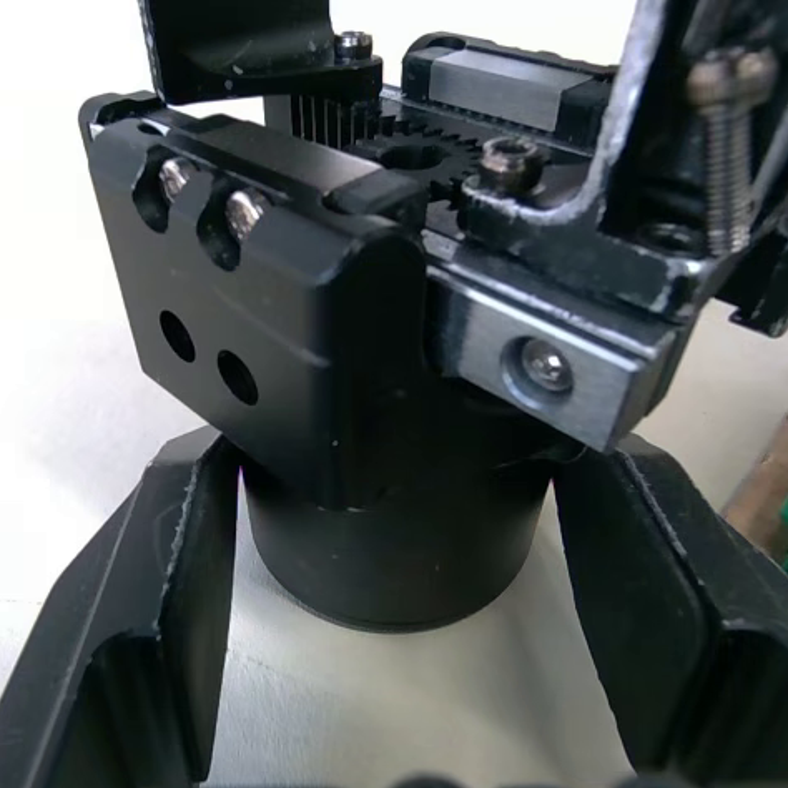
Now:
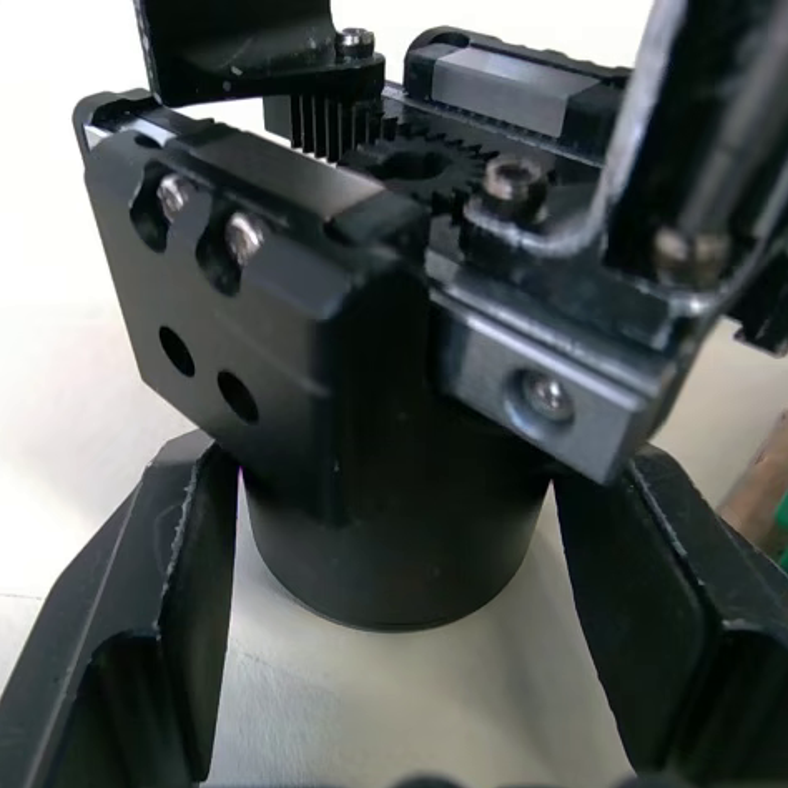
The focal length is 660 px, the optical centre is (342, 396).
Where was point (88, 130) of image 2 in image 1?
[93, 127]
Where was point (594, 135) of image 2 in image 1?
[587, 128]
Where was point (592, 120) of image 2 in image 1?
[586, 113]
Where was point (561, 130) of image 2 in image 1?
[555, 124]
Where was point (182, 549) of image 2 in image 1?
on the gripper
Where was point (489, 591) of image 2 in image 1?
[493, 592]
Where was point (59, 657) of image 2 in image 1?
on the gripper
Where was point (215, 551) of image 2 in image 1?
on the gripper
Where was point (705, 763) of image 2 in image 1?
on the gripper
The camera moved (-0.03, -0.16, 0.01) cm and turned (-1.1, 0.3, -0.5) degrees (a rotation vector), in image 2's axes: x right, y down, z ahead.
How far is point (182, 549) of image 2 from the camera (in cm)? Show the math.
In image 1: it moves with the camera, so can't triangulate
Depth by eye: about 6.4 cm
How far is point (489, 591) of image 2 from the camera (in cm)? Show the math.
In image 1: (493, 592)
Lens distortion: small
Without the rotation = (493, 592) rotated by (1.1, -0.3, 0.5) degrees = (487, 579)
Shift in y = 579 - 591 = -12 px
Pixels from centre = 579 - 396 = 183 px
Depth = (focal length * move down - pixels from centre * move ahead) / shift = (660 * (-0.16) - 183 * 0.01) / (-12) = (-105.6 - 1.83) / (-12) = -107.43 / (-12) = 9.0 cm
